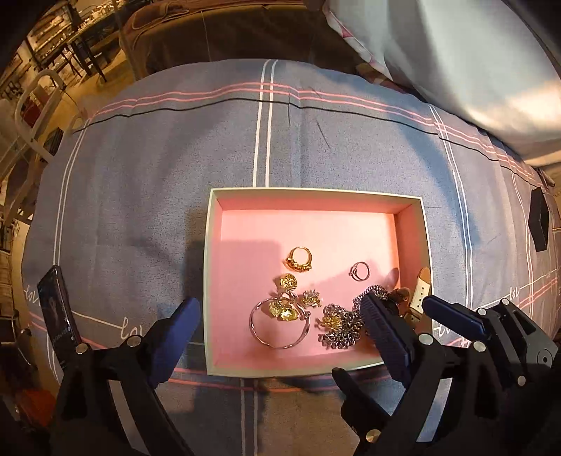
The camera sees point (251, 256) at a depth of 203mm.
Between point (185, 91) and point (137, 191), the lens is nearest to point (137, 191).
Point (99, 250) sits 190mm from the camera.
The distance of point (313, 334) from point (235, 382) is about 92mm.
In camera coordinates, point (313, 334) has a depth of 189mm.
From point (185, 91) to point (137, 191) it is 168mm.
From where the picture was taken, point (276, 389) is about 173mm away.
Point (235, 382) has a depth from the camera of 171mm.
